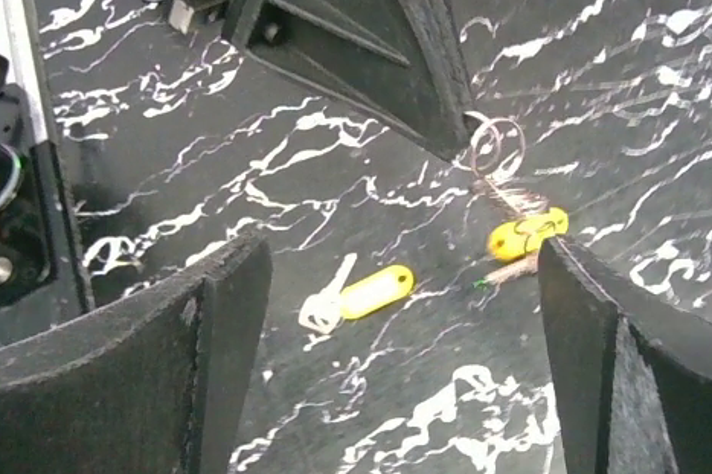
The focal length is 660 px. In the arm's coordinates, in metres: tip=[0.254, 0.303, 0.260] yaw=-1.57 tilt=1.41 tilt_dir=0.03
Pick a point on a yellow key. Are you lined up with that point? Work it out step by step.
Yellow key: at (517, 238)
Spot straight below the gripper: (511, 427)
Offset right in the image ≈ 0.013 m
Offset up in the image ≈ 0.104 m
Image right, in the arm's axes = (cos(yaw), sin(yaw)) = (cos(-1.57), sin(-1.57)) = (0.001, -1.000)
Image up, in the arm's axes = (-sin(yaw), cos(yaw)) = (1.000, 0.001)
Move = offset right × image right + offset up × image up = 0.013 × (0.001, -1.000) + 0.104 × (1.000, 0.001) = (0.104, -0.013) m
Target = tip + move = (0.254, 0.303) + (0.104, -0.013) = (0.358, 0.290) m
Distance to move = √(0.104² + (-0.013)²) = 0.105 m
Lined up (within 0.02 m)? 0.105 ≥ 0.02, so no
